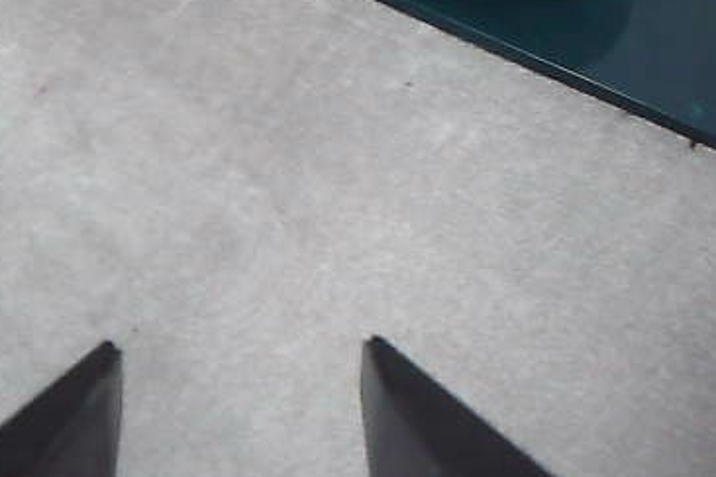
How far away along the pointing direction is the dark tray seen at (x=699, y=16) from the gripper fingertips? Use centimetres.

About 22.2 centimetres, forward only.

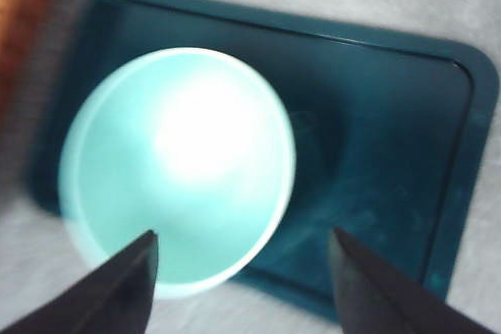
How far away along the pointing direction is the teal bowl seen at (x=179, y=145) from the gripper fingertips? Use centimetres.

About 15.8 centimetres, forward only.

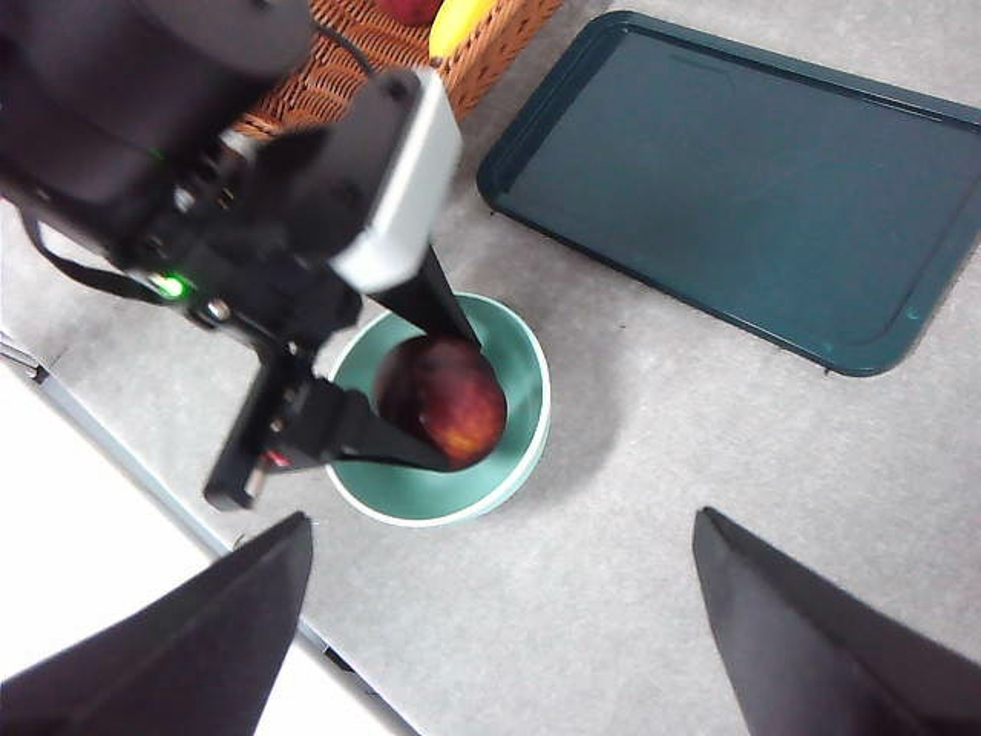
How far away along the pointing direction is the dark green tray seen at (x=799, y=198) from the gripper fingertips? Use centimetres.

About 27.8 centimetres, forward only.

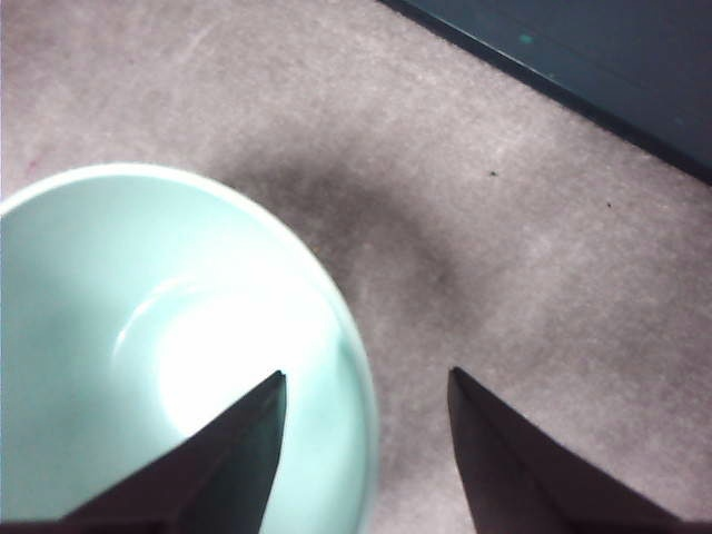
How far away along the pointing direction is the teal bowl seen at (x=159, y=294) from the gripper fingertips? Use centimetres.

About 4.2 centimetres, forward only.

